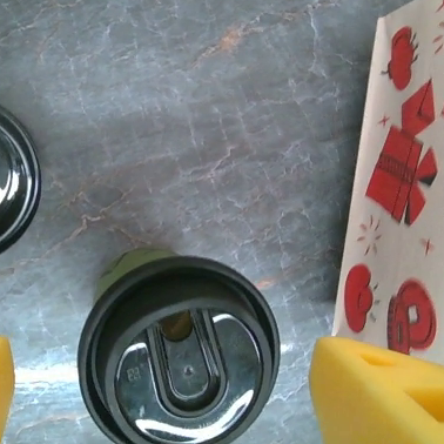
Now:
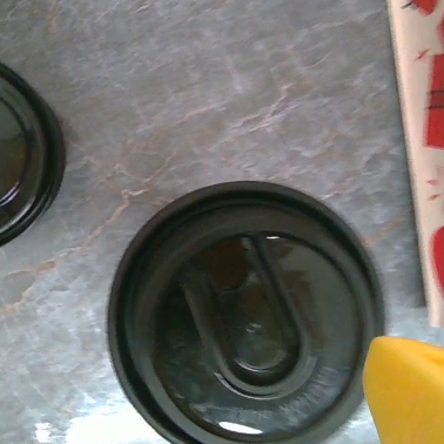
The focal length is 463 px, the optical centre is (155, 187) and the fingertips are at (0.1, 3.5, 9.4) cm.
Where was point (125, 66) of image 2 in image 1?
[100, 107]
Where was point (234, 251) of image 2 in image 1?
[184, 316]
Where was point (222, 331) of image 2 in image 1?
[166, 371]
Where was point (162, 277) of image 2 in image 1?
[131, 336]
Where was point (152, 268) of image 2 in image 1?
[122, 323]
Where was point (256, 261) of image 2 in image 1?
[199, 324]
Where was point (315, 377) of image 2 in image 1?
[226, 407]
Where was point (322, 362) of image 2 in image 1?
[231, 398]
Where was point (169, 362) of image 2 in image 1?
[126, 391]
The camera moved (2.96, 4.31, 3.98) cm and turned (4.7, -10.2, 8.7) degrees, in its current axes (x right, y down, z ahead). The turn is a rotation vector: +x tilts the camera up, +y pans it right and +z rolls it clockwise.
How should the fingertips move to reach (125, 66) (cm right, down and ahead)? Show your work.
Same point in image 1: (100, 107)
Lens distortion: small
Without the rotation = (100, 107) rotated by (-4.7, 10.2, -8.7) degrees = (174, 149)
Disparity in y = 149 - 66 = 83 px
Pixels from centre = 149 - 187 = -38 px
Depth = (focal length * move down - pixels from centre * move ahead) / disparity = (463 * 4.31 - (-38) * 3.98) / 83 = (1995.53 - (-151.24)) / 83 = 2146.77 / 83 = 25.9 cm
Right of the camera = (x - centre x) * depth / focal length = (125 - 155) * 25.9 / 463 = -1.7 cm
Down from the camera = (y - centre y) * depth / focal length = (66 - 187) * 25.9 / 463 = -6.8 cm
From the fingertips = (right, down, depth) - fingertips = (-1.7, -6.8, 25.9) - (0.1, 3.5, 9.4) = (-1.8, -10.3, 16.5) cm
Is that point where the fingertips would close? no
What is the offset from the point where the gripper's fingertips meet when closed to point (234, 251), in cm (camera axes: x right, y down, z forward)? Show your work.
Same point in image 1: (184, 316)
Lens distortion: small
Without the rotation = (184, 316) rotated by (-4.7, 10.2, -8.7) degrees = (294, 350)
Disparity in y = 350 - 251 = 99 px
Pixels from centre = 350 - 187 = 163 px
Depth = (focal length * move down - pixels from centre * move ahead) / disparity = (463 * 4.31 - 163 * 3.98) / 99 = (1995.53 - 648.74) / 99 = 1346.79 / 99 = 13.6 cm
Right of the camera = (x - centre x) * depth / focal length = (234 - 155) * 13.6 / 463 = 2.3 cm
Down from the camera = (y - centre y) * depth / focal length = (251 - 187) * 13.6 / 463 = 1.9 cm
From the fingertips = (right, down, depth) - fingertips = (2.3, 1.9, 13.6) - (0.1, 3.5, 9.4) = (2.2, -1.6, 4.2) cm
Is that point where the fingertips would close? no
